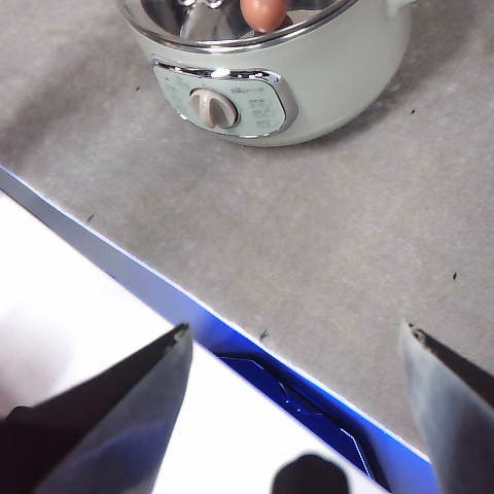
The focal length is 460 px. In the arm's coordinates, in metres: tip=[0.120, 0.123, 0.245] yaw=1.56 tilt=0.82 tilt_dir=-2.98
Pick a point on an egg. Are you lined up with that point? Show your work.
Egg: pixel (260, 18)
Going straight down, the gripper lands at: (356, 411)
Offset right in the picture ≈ -0.067 m
Offset up in the picture ≈ 0.324 m
Picture right, in the arm's axes = (cos(yaw), sin(yaw)) = (cos(1.56), sin(1.56)) = (0.011, 1.000)
Picture up, in the arm's axes = (-sin(yaw), cos(yaw)) = (-1.000, 0.011)
Move = offset right * picture right + offset up * picture up = -0.067 * (0.011, 1.000) + 0.324 * (-1.000, 0.011) = (-0.325, -0.063) m
Goal = tip + move = (0.120, 0.123) + (-0.325, -0.063) = (-0.205, 0.060) m
Length of the move = sqrt((-0.325)^2 + (-0.063)^2) = 0.331 m
Lined up (within 0.02 m)? 0.331 >= 0.02, so no
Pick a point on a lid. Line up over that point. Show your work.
Lid: pixel (189, 25)
Going straight down, the gripper lands at: (356, 411)
Offset right in the picture ≈ -0.141 m
Offset up in the picture ≈ 0.345 m
Picture right, in the arm's axes = (cos(yaw), sin(yaw)) = (cos(1.56), sin(1.56)) = (0.011, 1.000)
Picture up, in the arm's axes = (-sin(yaw), cos(yaw)) = (-1.000, 0.011)
Move = offset right * picture right + offset up * picture up = -0.141 * (0.011, 1.000) + 0.345 * (-1.000, 0.011) = (-0.347, -0.137) m
Goal = tip + move = (0.120, 0.123) + (-0.347, -0.137) = (-0.227, -0.014) m
Length of the move = sqrt((-0.347)^2 + (-0.137)^2) = 0.373 m
Lined up to begin with (within 0.02 m)? 0.373 >= 0.02, so no
